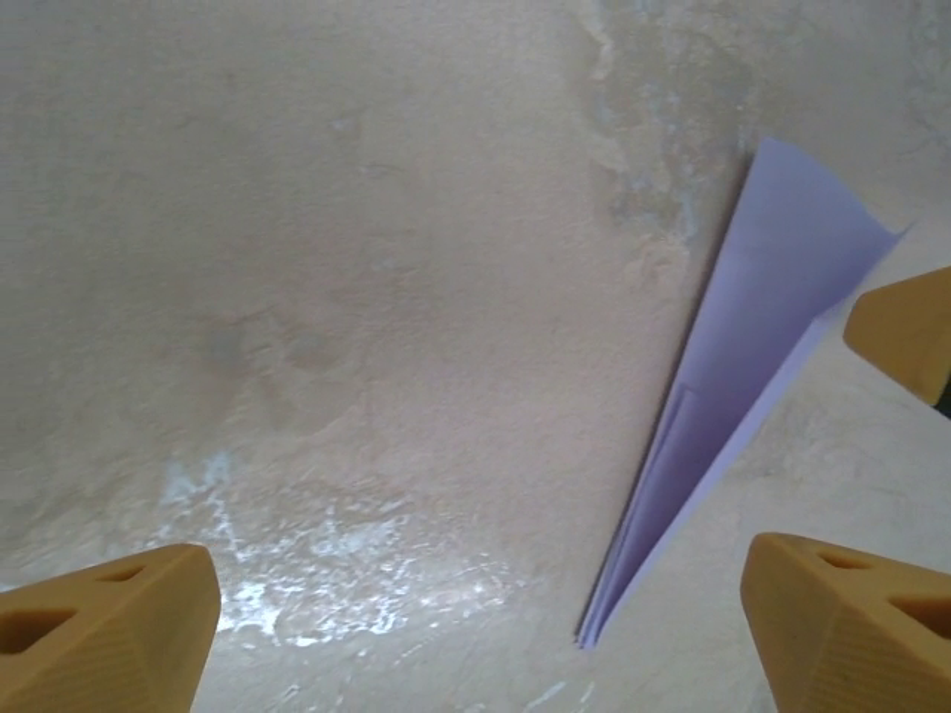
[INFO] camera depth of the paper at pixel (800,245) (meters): 0.235
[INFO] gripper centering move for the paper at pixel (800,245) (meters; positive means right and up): [+0.133, +0.008]
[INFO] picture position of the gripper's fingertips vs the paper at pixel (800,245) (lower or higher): lower
